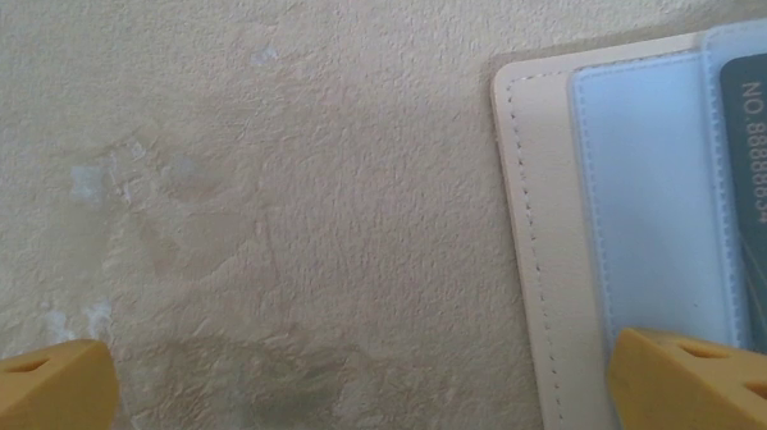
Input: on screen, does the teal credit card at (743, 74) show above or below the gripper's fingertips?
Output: Above.
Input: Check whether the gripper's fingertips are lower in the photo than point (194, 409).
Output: No.
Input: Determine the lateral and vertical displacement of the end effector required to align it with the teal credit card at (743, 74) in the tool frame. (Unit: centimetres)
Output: 7.2 centimetres right; 4.8 centimetres up.
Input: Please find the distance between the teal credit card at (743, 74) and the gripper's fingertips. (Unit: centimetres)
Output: 8.9 centimetres.
